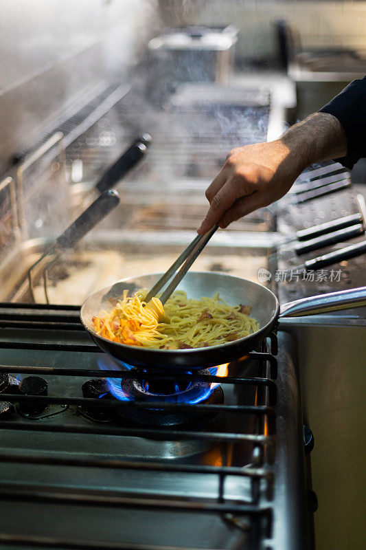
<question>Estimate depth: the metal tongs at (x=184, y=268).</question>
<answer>Around 41.5 inches.</answer>
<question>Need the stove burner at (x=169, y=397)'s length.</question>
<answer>Around 4.6 inches.</answer>
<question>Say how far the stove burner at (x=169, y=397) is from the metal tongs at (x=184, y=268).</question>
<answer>Around 6.8 inches.</answer>
